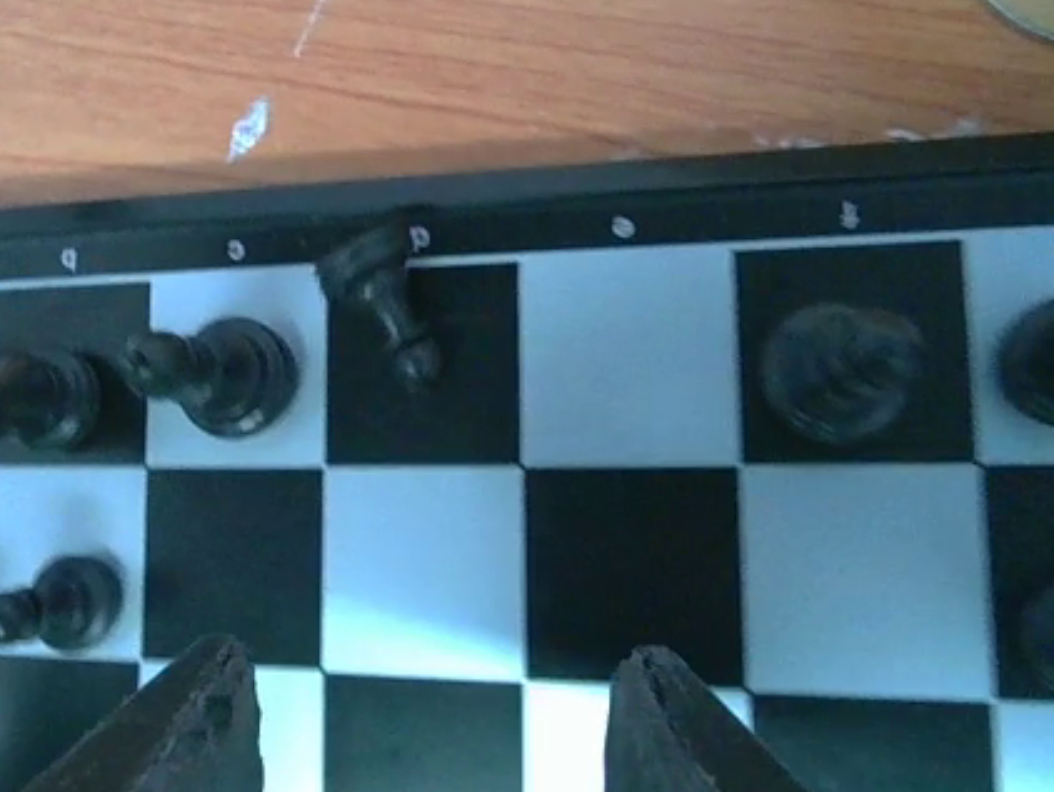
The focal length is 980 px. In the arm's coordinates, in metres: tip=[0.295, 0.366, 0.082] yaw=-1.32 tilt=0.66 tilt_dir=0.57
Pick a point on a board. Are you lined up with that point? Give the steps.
Board: pixel (438, 565)
Where the gripper would land, going straight down: (529, 614)
Offset right in the image ~ -0.014 m
Offset up in the image ~ 0.007 m
Image right, in the arm's axes = (cos(yaw), sin(yaw)) = (cos(-1.32), sin(-1.32)) = (0.248, -0.969)
Image up, in the arm's axes = (-sin(yaw), cos(yaw)) = (0.969, 0.248)
Move = offset right * image right + offset up * image up = -0.014 * (0.248, -0.969) + 0.007 * (0.969, 0.248) = (0.003, 0.015) m
New position = tip + move = (0.295, 0.366) + (0.003, 0.015) = (0.298, 0.381) m
Length of the move = sqrt(0.003**2 + 0.015**2) = 0.015 m
Lined up (within 0.02 m)? 0.015 < 0.02, so yes
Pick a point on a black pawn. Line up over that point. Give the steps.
Black pawn: pixel (842, 366)
Where the gripper would land, going straight down: (529, 614)
Offset right in the image ~ 0.045 m
Offset up in the image ~ 0.034 m
Image right, in the arm's axes = (cos(yaw), sin(yaw)) = (cos(-1.32), sin(-1.32)) = (0.248, -0.969)
Image up, in the arm's axes = (-sin(yaw), cos(yaw)) = (0.969, 0.248)
Move = offset right * image right + offset up * image up = 0.045 * (0.248, -0.969) + 0.034 * (0.969, 0.248) = (0.044, -0.035) m
New position = tip + move = (0.295, 0.366) + (0.044, -0.035) = (0.339, 0.331) m
Length of the move = sqrt(0.044**2 + (-0.035)**2) = 0.056 m
Lined up before the move (within 0.02 m)? 0.056 >= 0.02, so no
